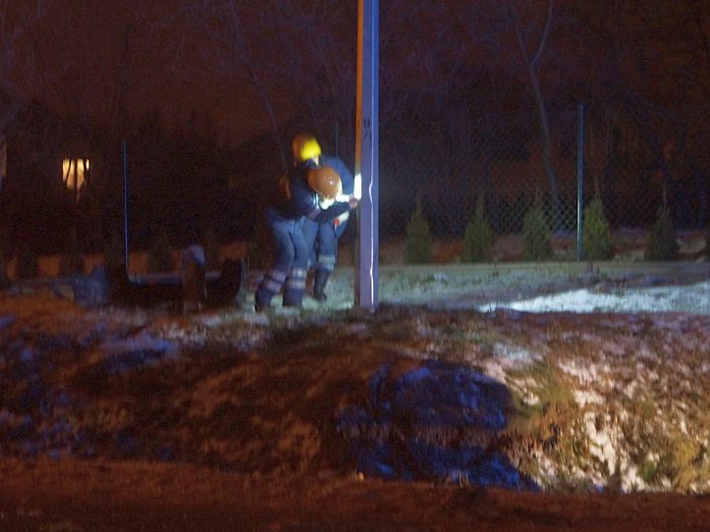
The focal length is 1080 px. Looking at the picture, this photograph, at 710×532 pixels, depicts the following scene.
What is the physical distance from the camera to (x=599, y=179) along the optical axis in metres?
17.8

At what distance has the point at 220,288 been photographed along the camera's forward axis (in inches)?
422

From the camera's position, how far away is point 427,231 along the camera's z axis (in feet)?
51.5

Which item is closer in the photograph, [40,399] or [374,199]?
[40,399]

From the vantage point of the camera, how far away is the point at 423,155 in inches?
713

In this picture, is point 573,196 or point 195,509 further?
point 573,196

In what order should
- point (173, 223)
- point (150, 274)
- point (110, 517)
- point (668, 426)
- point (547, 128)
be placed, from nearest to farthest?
point (110, 517) < point (668, 426) < point (150, 274) < point (547, 128) < point (173, 223)

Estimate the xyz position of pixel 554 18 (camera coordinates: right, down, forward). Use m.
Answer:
(3.84, -4.78, 20.59)

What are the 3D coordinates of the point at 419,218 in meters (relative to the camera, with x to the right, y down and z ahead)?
(0.95, -0.70, 15.77)

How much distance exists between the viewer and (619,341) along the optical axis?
8.30 metres

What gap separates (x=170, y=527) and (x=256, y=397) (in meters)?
2.14

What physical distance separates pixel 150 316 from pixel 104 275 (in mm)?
1807

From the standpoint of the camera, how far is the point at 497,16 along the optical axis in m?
20.0

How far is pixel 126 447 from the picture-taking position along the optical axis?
7.09m

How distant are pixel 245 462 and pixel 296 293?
156 inches

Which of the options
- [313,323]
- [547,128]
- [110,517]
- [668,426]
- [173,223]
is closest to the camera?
[110,517]

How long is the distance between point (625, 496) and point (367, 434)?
163 centimetres

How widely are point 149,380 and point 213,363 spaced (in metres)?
0.48

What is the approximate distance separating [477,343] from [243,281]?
3.26m

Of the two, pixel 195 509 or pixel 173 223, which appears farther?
pixel 173 223

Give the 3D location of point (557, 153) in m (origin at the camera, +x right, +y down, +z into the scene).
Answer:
(3.39, -1.89, 17.94)

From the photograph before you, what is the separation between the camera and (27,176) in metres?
19.4

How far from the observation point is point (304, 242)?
34.6ft
